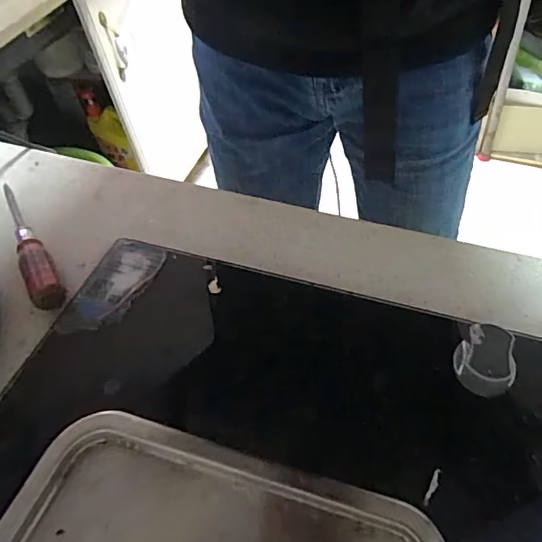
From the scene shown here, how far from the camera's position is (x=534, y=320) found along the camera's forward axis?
33.3 centimetres

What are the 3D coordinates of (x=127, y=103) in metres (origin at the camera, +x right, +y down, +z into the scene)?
(-0.297, -0.356, 1.081)

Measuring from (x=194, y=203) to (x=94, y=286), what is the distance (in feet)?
0.322

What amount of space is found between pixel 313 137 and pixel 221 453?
37.5 cm

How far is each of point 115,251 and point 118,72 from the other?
74.8 centimetres

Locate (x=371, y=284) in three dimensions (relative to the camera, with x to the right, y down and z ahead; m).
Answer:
(0.074, 0.009, 0.367)

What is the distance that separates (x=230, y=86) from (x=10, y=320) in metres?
0.289

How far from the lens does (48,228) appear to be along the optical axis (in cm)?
42.8

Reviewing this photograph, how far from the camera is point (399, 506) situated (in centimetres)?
27.6

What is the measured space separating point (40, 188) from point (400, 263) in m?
0.317

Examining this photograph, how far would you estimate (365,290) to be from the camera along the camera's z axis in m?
0.365

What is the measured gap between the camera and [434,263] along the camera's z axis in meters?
0.371

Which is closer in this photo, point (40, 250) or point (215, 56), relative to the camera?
point (40, 250)

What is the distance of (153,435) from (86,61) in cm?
111.2

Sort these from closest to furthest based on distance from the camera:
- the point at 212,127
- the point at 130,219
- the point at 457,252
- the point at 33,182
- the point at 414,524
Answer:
the point at 414,524 → the point at 457,252 → the point at 130,219 → the point at 33,182 → the point at 212,127

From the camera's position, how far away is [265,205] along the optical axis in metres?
0.420

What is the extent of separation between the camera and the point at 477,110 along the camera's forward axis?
0.504 metres

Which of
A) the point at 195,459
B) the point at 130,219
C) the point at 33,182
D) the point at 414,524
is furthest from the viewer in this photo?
the point at 33,182

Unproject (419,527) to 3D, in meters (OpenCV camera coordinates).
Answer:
(0.077, 0.130, 0.268)

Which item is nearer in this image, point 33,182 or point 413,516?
point 413,516

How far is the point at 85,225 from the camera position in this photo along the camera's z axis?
42.9 centimetres

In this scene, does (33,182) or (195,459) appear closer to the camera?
(195,459)

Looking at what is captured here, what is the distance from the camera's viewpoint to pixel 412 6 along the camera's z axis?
37.0 cm
